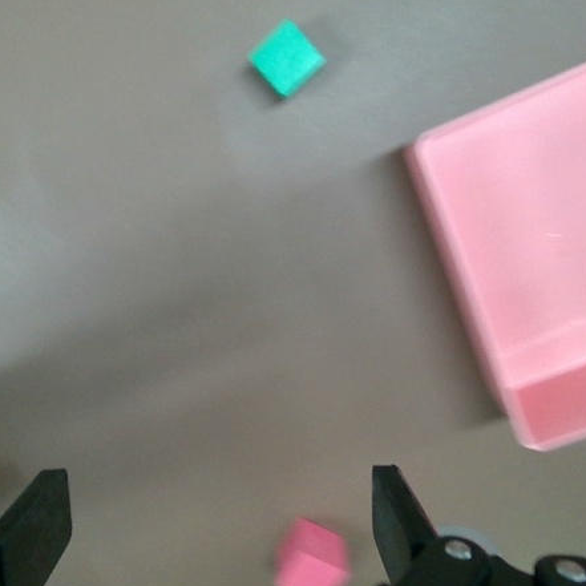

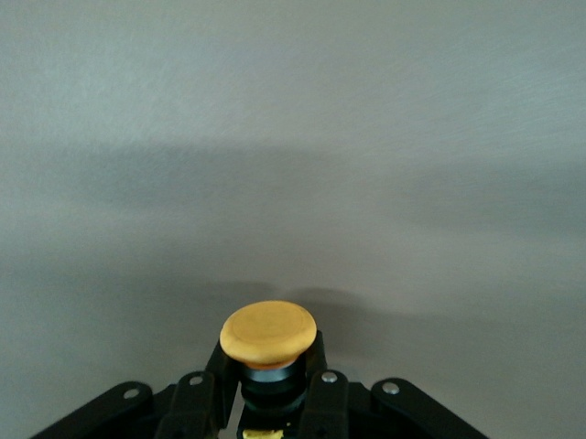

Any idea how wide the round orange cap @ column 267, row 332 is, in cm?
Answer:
3.8
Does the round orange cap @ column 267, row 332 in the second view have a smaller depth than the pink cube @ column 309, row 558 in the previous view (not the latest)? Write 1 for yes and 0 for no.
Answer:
1
